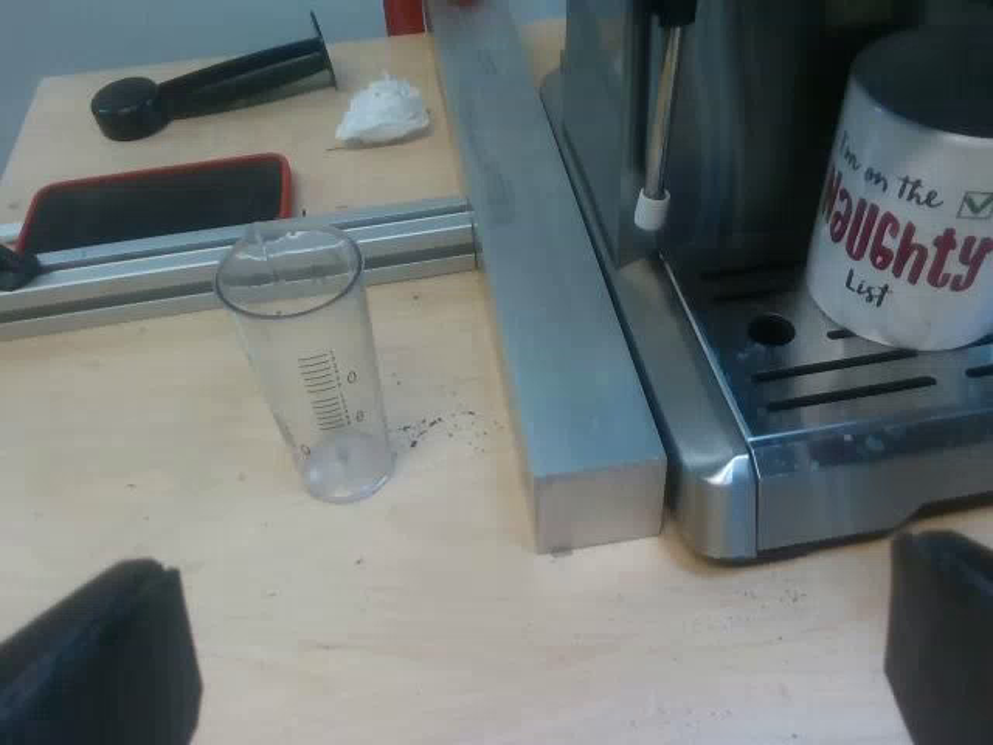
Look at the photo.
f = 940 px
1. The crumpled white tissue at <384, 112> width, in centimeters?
3.7 centimeters
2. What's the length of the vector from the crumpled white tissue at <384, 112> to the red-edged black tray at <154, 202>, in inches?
5.7 inches
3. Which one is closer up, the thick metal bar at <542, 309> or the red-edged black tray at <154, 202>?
the thick metal bar
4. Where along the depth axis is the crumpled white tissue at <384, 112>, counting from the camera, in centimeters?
56.9 centimeters
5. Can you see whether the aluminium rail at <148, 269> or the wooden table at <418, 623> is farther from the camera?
the aluminium rail
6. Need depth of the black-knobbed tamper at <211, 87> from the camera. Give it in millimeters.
606 millimeters
